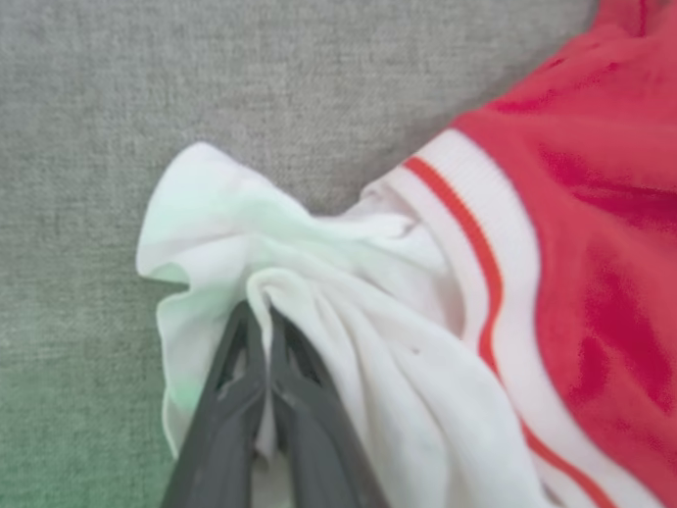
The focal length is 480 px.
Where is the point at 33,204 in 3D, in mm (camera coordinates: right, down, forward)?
(-61, -10, 88)

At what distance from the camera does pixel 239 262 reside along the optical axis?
0.086m

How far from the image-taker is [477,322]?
96 millimetres

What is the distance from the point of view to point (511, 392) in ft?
0.322

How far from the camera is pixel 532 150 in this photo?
104mm

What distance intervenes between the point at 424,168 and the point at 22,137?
0.082 metres

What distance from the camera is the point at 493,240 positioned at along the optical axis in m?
0.098

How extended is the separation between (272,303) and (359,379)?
0.068 ft

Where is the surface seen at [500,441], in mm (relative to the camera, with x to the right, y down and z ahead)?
(29, 34, 91)

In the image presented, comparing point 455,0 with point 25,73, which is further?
point 455,0

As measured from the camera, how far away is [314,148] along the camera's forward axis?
105mm

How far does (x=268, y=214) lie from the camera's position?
89mm

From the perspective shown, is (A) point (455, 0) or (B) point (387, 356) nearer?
(B) point (387, 356)

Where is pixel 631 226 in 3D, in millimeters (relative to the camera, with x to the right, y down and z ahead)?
(64, -6, 114)

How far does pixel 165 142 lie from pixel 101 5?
3.6cm

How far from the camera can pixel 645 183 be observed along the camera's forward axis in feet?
0.371

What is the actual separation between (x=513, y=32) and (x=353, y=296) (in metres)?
0.081

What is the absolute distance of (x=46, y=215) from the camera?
0.290 feet

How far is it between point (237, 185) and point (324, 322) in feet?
0.098

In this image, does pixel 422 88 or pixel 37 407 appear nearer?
pixel 37 407

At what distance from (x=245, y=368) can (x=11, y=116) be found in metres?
0.071
